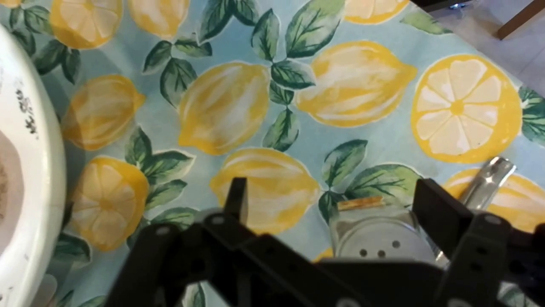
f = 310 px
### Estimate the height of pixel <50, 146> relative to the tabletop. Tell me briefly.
Its height is 6 cm.

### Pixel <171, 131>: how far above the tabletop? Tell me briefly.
Its height is 0 cm.

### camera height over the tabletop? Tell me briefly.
The camera is at 24 cm.

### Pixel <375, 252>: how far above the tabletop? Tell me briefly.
It's 10 cm up.

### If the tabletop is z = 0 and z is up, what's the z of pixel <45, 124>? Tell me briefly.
It's 6 cm up.

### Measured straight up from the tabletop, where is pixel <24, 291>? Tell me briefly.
Its height is 7 cm.

